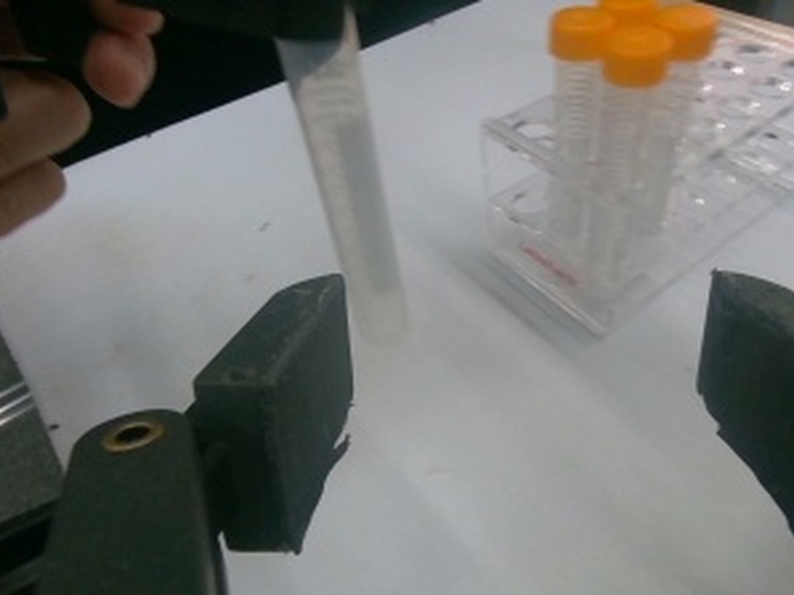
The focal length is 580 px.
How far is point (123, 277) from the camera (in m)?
0.301
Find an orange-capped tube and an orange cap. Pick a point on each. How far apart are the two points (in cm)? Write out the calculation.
Orange-capped tube: at (574, 38), depth ~ 18.7 cm
Orange cap: at (691, 43), depth ~ 18.3 cm
Offset across the image ~ 3.7 cm
Depth offset = 18.7 - 18.3 = 0.4 cm
Straight-line distance = sqrt(offset across the image**2 + depth offset**2) = sqrt(3.7**2 + 0.4**2) = 3.7 cm
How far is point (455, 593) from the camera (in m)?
0.187
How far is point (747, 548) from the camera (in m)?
0.191
